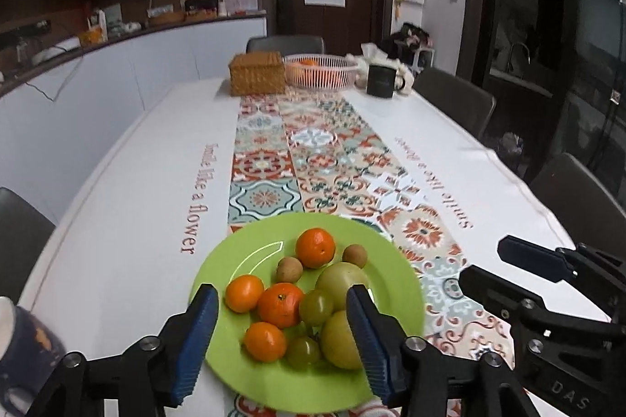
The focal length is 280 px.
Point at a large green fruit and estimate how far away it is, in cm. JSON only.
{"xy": [336, 278], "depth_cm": 22.8}
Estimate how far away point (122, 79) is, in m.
1.298
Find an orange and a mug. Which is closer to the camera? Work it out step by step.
Orange: at (316, 245), depth ≈ 26.6 cm
Mug: at (382, 77), depth ≈ 70.6 cm
Depths: 26.6 < 70.6
Closer: orange
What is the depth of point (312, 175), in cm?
42.6
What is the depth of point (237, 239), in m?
0.298
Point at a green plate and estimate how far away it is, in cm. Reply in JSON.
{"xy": [321, 389], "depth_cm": 18.4}
